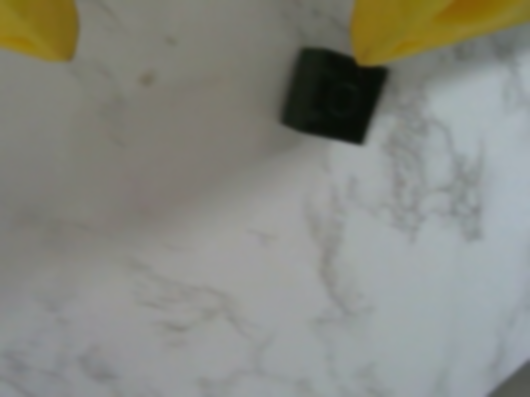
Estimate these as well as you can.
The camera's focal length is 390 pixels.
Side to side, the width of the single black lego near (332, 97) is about 35 mm.
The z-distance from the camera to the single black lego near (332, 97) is 146 mm.
